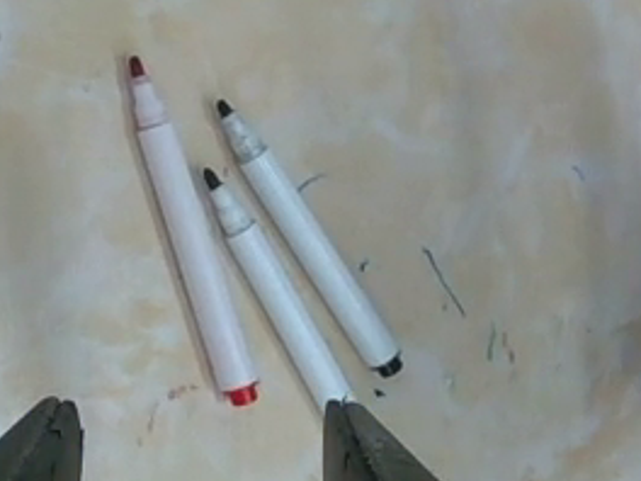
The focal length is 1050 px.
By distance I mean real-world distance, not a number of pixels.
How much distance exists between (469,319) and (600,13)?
0.11 meters

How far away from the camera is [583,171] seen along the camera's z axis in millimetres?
344

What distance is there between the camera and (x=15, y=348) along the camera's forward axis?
23.1 centimetres

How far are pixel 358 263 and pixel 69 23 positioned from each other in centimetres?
10.1

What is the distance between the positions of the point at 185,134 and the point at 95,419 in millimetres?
73

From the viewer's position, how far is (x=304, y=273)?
0.28 m

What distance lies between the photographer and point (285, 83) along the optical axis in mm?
278

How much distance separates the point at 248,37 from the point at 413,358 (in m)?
0.10

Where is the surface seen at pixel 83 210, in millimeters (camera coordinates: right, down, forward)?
(-56, -7, 243)

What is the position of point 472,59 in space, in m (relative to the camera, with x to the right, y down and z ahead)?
(0.043, -0.053, 0.319)

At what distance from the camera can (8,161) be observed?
0.762ft

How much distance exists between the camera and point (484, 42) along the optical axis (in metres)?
0.32

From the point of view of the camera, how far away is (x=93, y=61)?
246 millimetres

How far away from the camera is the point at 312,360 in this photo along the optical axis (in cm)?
27.4

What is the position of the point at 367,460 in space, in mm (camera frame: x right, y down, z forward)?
(5, 25, 117)

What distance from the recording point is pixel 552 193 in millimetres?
336

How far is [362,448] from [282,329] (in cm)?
15.0
